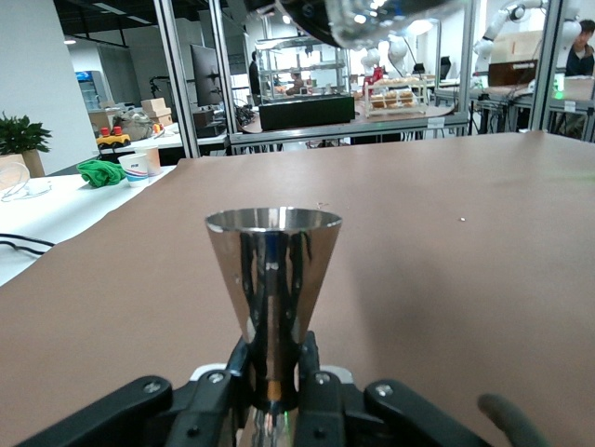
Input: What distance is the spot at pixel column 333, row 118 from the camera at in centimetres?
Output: 184.9cm
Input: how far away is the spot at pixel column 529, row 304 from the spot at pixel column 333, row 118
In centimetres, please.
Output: 162.4cm
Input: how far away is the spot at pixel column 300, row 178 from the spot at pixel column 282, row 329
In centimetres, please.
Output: 79.3cm
